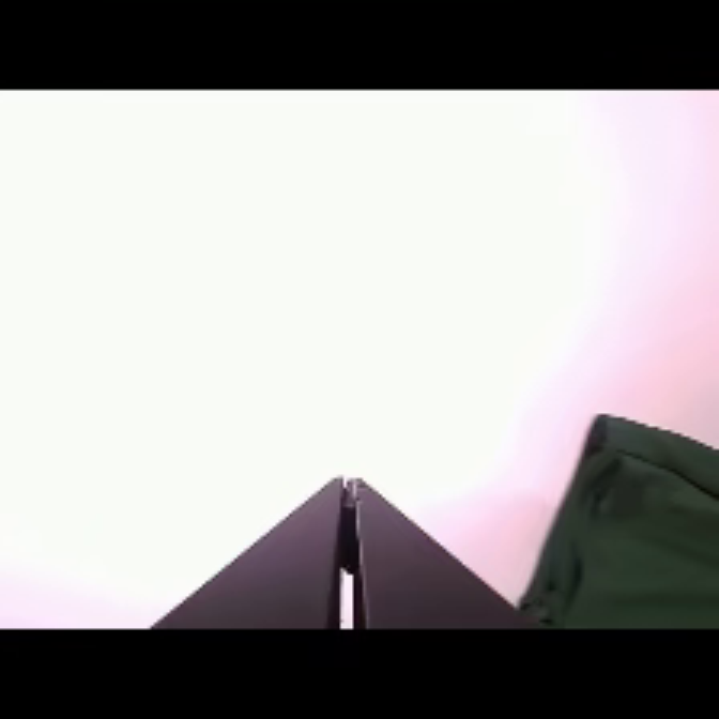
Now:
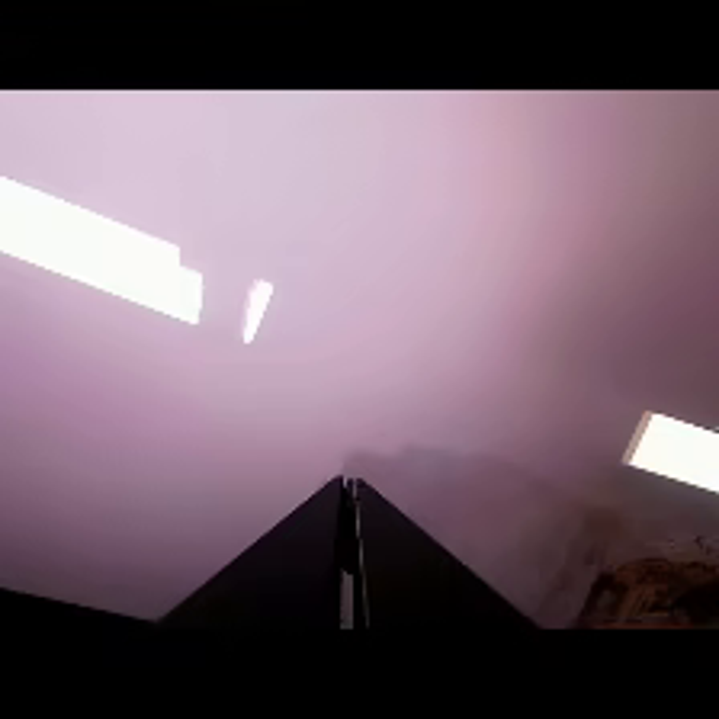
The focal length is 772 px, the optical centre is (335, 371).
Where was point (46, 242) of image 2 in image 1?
out of view
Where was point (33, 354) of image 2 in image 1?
out of view
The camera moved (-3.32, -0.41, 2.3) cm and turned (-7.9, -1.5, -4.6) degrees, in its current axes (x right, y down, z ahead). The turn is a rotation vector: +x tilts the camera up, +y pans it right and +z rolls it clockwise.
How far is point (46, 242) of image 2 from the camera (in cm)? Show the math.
In image 1: out of view, so can't triangulate
Depth ≈ 38.5 cm
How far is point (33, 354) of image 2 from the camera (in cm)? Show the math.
In image 1: out of view, so can't triangulate
Depth ≈ 40.2 cm
